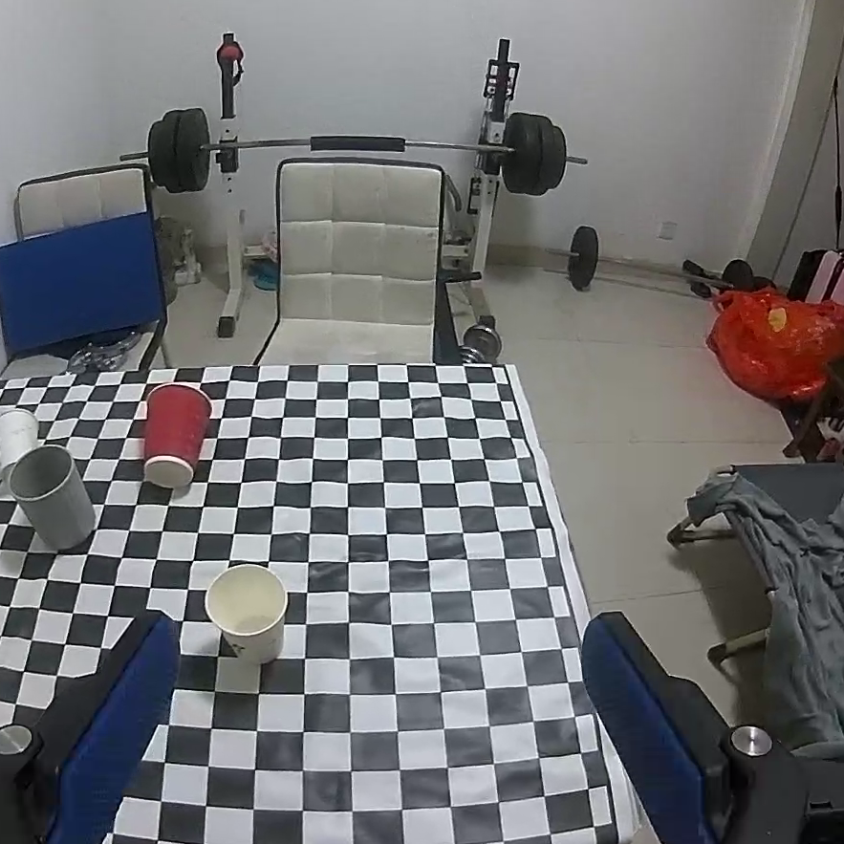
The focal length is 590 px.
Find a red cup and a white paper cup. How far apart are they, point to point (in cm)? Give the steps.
Red cup: at (176, 433), depth ~ 73.7 cm
White paper cup: at (248, 612), depth ~ 59.3 cm
Gap in the image plane ~ 23.0 cm
Depth gap = 73.7 - 59.3 = 14.4 cm
Distance = sqrt(gap in the image plane**2 + depth gap**2) = sqrt(23.0**2 + 14.4**2) = 27.1 cm
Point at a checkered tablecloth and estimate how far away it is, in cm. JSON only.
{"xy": [384, 672], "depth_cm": 59.7}
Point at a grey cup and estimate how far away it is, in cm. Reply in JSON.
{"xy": [54, 495], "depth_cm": 61.4}
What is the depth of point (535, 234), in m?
2.74
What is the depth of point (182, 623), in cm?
62.2
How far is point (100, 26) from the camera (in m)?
1.67
